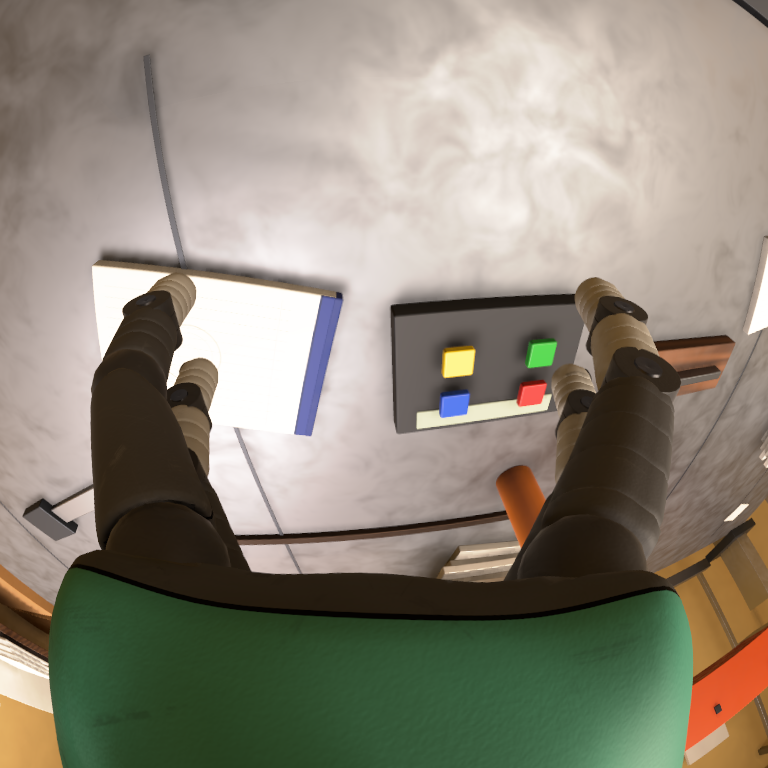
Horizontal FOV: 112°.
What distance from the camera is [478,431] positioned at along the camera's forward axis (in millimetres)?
429

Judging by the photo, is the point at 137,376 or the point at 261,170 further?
the point at 261,170

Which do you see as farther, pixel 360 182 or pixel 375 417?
pixel 375 417

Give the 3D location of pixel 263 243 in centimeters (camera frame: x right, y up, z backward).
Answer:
(-9.0, 10.5, -27.1)

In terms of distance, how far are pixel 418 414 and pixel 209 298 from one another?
0.210 meters

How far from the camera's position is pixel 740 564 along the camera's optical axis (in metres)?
1.045

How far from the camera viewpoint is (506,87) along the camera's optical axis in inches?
8.57

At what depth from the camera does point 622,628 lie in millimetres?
28

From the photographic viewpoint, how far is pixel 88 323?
28.0 cm

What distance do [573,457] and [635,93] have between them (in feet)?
1.150

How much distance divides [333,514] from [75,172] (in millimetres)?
471

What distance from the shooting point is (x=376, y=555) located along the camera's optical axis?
57.5 cm

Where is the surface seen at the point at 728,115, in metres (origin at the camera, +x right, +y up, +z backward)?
(0.352, 0.275, -0.218)

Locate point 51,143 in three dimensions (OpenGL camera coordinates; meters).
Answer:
(-0.255, 0.185, -0.181)

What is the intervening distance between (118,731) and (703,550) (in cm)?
365.3

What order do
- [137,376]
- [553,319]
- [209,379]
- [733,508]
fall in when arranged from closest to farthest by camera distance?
[137,376], [209,379], [553,319], [733,508]

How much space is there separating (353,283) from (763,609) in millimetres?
3628

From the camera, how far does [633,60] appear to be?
197 mm

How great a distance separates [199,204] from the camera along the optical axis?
243mm

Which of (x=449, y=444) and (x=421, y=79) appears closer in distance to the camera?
(x=421, y=79)

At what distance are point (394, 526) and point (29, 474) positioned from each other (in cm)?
53.8

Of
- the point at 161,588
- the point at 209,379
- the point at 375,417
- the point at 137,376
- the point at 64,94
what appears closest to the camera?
the point at 161,588

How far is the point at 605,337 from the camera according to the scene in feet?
0.295
